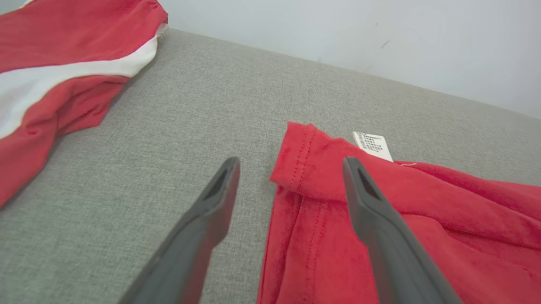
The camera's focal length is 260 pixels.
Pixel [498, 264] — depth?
about 15.4 centimetres

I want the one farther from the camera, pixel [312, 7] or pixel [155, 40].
pixel [312, 7]

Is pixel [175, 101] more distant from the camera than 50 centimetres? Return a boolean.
false

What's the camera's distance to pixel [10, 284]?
about 12.2 centimetres

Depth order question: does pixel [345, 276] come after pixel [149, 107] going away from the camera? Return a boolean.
false

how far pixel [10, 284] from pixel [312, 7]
about 49.8 centimetres

